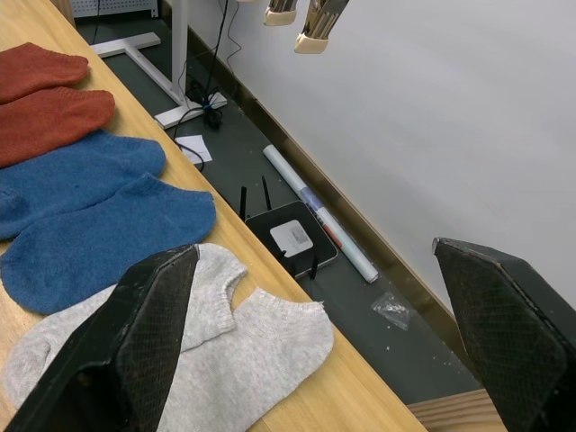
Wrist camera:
Taking depth into account, what's the distance between the small black box at (292, 237) and the spot at pixel (120, 233)?
[A] 808 millimeters [B] 559 millimeters [C] 1170 millimeters
A
Give the depth of the small black box at (292, 237) relative to the camera.
[A] 1114 millimeters [B] 758 millimeters
A
Distance of the spot at pixel (475, 309) from the lens?
[A] 271 millimeters [B] 82 millimeters [C] 182 millimeters [D] 122 millimeters
B
In three-dimensional space, how far apart are the spot at pixel (119, 149) and the spot at pixel (216, 244)?
[A] 44 millimeters [B] 23 millimeters [C] 85 millimeters [D] 163 millimeters
D
How far into the scene is the spot at pixel (120, 233), counting from the camera?
[A] 179 millimeters [B] 595 millimeters [C] 326 millimeters
C
What's the 3D distance the spot at pixel (252, 362) to the spot at pixel (213, 275)?
[A] 89 millimeters [B] 147 millimeters [C] 242 millimeters
A
Farther one, the spot at pixel (119, 149) or the spot at pixel (159, 362)?
[A] the spot at pixel (119, 149) [B] the spot at pixel (159, 362)
A
what depth is the spot at pixel (213, 275) at
[A] 177 millimeters [B] 320 millimeters [C] 98 millimeters
B
